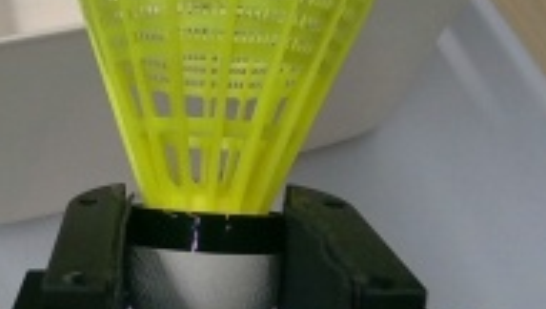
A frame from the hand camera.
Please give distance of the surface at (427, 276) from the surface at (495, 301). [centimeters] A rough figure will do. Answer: 3 cm.
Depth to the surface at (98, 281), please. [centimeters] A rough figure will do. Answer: 7 cm.
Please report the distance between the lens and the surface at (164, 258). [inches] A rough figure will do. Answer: 4 in.
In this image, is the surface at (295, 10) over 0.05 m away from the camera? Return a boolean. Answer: True
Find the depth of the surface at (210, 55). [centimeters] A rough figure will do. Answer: 8 cm.
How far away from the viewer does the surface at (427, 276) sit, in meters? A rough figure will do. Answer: 0.32 m.
